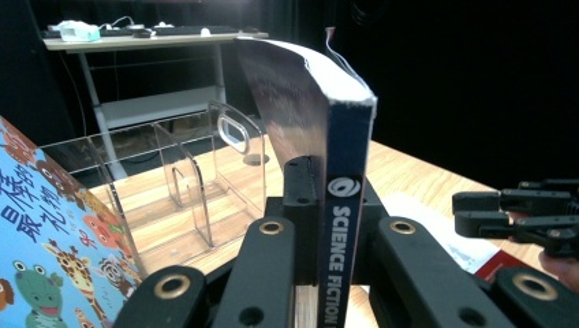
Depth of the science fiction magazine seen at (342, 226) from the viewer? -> 66 millimetres.
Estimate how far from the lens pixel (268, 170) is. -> 542 millimetres.
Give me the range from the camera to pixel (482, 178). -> 1265 millimetres.
